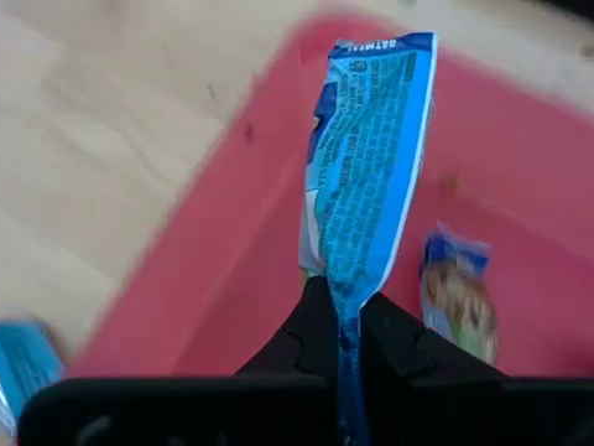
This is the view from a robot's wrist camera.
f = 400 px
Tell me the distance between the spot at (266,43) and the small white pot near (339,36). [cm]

Small white pot not visible.

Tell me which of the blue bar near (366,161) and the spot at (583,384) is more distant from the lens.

The blue bar near (366,161).

